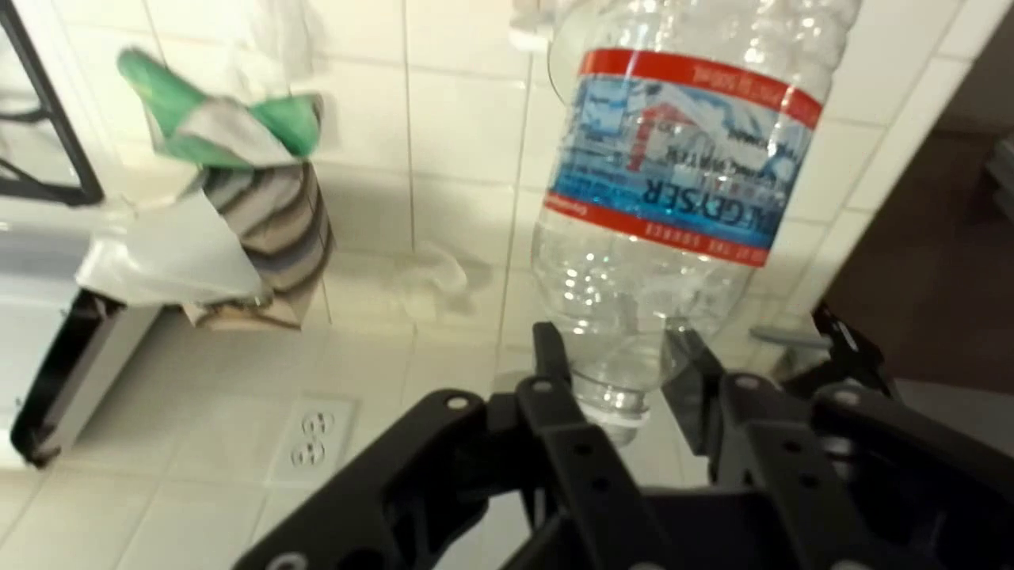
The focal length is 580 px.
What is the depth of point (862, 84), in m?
0.51
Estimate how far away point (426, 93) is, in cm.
53.6
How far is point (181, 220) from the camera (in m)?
0.47
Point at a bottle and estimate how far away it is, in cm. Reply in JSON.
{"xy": [706, 72], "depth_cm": 12.3}
